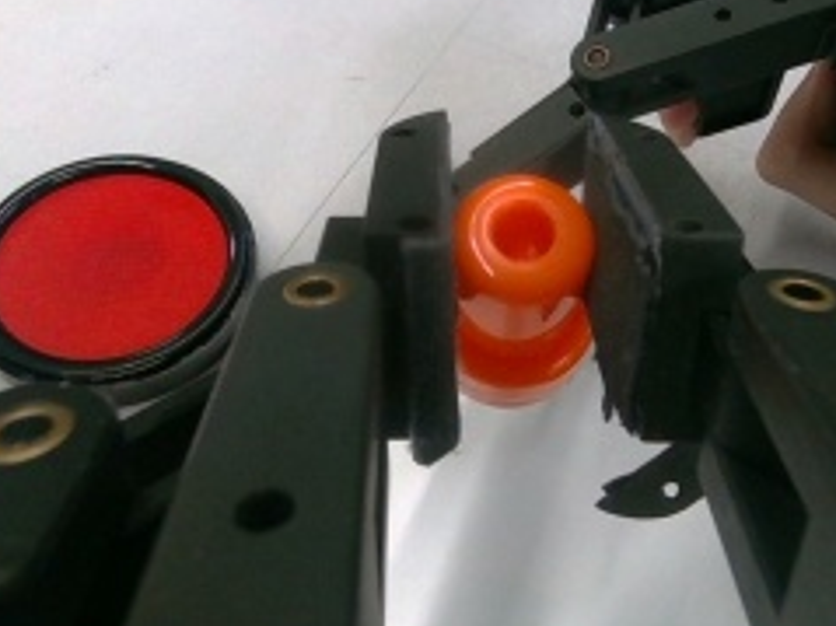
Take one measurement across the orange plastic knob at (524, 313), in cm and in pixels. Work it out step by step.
Physical span ≈ 3.4 cm
Edges: (524, 176), (524, 403)
Span in the image = 403 − 176 = 227 px
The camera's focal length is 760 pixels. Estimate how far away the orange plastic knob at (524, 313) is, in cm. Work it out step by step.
Depth = focal length × physical span / span in the image = 760 × 3.4 / 227 = 11.4 cm
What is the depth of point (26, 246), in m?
0.184
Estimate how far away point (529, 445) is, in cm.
18.7
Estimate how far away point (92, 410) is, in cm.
6.4
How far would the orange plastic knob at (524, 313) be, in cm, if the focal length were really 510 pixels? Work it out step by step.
Depth = focal length × physical span / span in the image = 510 × 3.4 / 227 = 7.6 cm
